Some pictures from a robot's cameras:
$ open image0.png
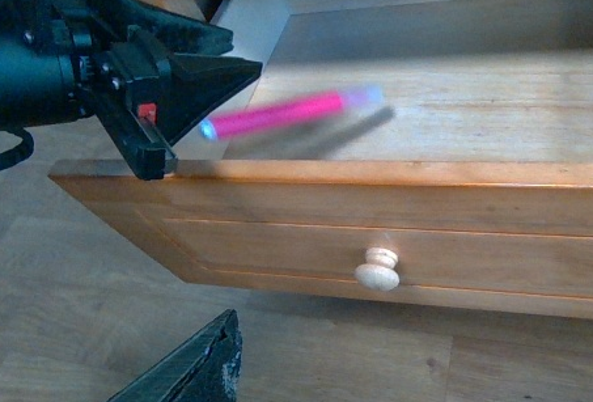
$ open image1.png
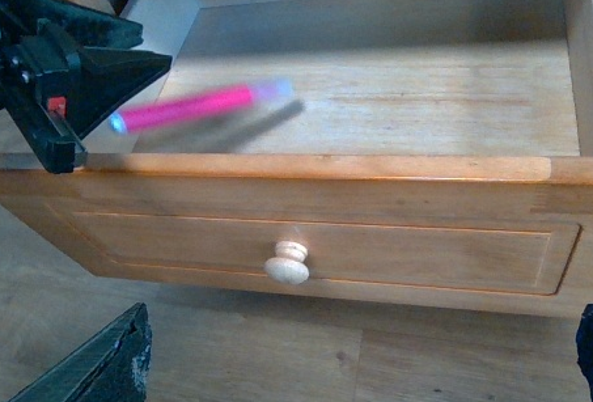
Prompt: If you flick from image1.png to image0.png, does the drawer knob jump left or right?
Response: Right.

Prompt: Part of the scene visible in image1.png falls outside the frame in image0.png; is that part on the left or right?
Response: Right.

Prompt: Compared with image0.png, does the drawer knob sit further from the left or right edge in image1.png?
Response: Right.

